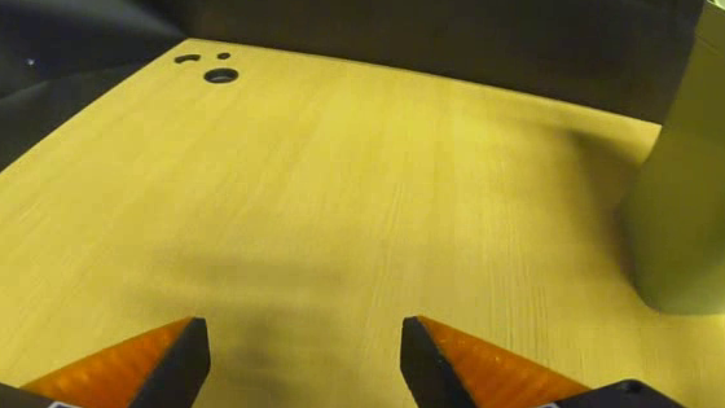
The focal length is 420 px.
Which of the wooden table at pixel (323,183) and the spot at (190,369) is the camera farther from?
wooden table at pixel (323,183)

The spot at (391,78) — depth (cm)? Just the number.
63.7

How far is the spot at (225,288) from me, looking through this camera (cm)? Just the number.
31.1

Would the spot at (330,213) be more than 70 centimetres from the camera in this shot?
No

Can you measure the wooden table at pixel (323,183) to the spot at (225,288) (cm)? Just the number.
16.8

